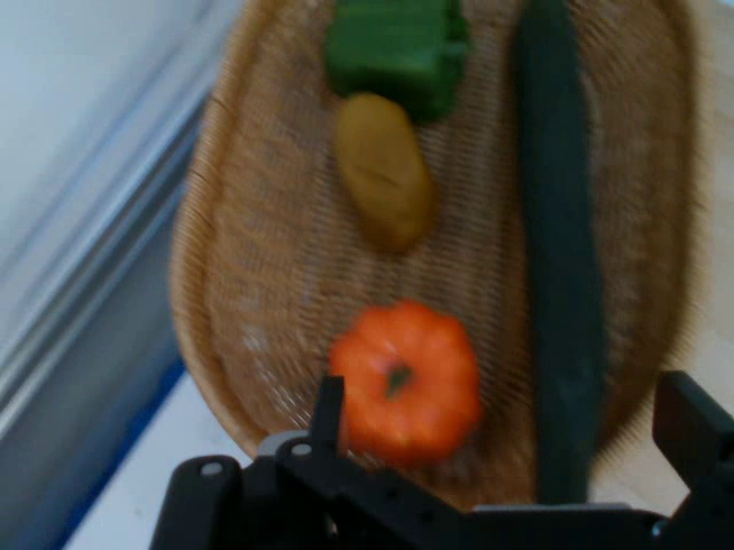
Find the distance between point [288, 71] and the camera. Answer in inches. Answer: 17.7 inches.
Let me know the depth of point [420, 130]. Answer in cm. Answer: Point [420, 130] sits about 44.5 centimeters away.
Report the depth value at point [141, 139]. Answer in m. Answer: Depth: 0.525 meters.
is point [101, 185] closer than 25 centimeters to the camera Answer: No.
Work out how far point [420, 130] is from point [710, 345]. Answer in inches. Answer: Looks like 8.4 inches.
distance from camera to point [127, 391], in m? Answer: I'd estimate 0.635 meters.
